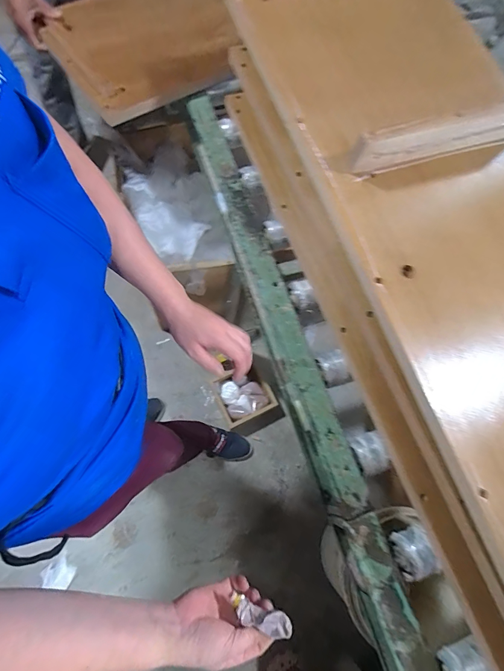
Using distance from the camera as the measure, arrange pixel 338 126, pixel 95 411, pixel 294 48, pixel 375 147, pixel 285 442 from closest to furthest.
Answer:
pixel 95 411
pixel 375 147
pixel 338 126
pixel 294 48
pixel 285 442

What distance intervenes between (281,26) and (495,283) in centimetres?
53.9

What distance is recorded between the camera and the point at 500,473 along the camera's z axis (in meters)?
0.405

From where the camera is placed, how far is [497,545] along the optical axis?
0.383 metres

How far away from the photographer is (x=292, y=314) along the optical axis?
64.2cm

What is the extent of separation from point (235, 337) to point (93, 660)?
36.0 cm

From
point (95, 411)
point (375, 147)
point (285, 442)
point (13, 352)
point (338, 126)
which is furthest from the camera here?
point (285, 442)

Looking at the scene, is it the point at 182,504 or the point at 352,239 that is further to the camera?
the point at 182,504

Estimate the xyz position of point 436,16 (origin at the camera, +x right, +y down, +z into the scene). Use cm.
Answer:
(33.3, -57.7, 63.3)

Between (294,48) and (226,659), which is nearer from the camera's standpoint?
(226,659)

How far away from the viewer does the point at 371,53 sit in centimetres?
55.4

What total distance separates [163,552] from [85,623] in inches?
34.02

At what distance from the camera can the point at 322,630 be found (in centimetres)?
100.4

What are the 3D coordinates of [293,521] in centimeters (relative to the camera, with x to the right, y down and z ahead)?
(13.7, 62.0, 116.4)

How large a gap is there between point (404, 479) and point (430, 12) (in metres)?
0.822

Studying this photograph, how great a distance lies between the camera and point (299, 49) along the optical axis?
0.582 metres

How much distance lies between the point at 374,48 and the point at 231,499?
1228mm

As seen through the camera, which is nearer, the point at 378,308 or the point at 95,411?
the point at 95,411

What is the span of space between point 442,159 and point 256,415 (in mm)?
929

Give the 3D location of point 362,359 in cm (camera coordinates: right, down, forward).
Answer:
(17.8, 3.8, 56.4)

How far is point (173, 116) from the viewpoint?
1.258 m

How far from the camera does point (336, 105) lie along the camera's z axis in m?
0.542

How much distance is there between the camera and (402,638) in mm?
465
